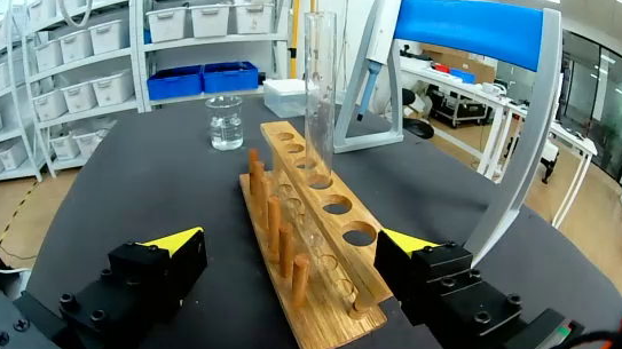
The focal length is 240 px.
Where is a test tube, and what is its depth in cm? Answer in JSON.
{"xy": [319, 23], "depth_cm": 12.9}
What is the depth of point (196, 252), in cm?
9.4
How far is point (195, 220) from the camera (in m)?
0.26
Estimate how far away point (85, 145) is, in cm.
147.0
